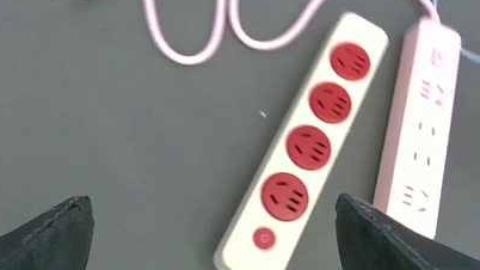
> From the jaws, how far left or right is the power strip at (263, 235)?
Right 1.4 in
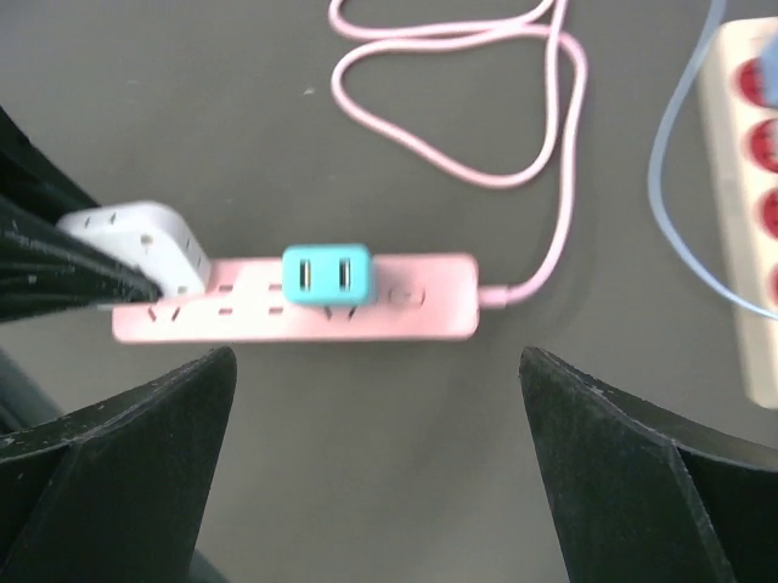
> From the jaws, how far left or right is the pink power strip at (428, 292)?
Right 1.0 in
